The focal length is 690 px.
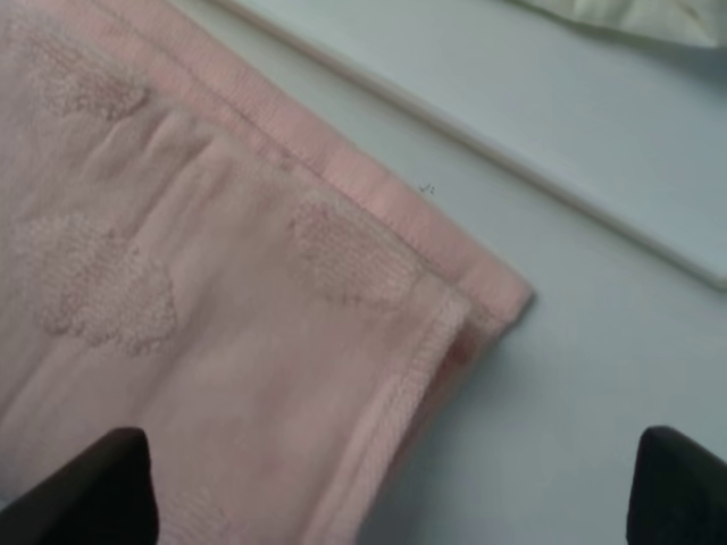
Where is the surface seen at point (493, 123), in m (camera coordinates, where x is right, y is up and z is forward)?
(0.041, 0.049, 0.224)

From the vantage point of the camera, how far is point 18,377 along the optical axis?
7.19 inches

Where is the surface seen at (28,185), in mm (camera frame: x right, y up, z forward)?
(-92, 25, 192)

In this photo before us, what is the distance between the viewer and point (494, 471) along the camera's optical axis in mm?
208

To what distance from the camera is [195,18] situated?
8.36 inches

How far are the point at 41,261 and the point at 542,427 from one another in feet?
0.50

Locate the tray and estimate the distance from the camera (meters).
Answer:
(545,126), 0.227 meters

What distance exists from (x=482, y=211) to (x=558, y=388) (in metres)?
0.06

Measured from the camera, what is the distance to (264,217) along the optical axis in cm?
19.5

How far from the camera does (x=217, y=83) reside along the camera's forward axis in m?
0.21

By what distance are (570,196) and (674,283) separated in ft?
0.14

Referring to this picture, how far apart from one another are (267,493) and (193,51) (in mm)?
130

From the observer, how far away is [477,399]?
0.21 metres

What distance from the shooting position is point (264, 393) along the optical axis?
0.19 meters

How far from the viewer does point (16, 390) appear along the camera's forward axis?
18.2cm

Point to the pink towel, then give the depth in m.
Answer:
(205,318), 0.190 m
